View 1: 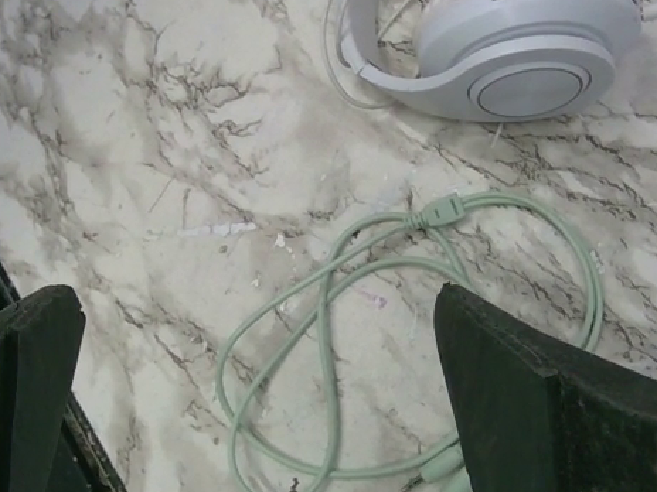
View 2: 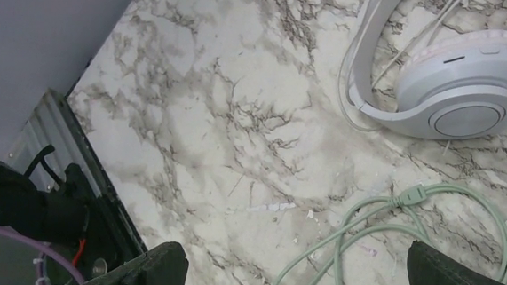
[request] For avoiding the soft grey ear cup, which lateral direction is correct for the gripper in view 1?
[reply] Left
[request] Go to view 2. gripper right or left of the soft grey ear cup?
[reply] Left
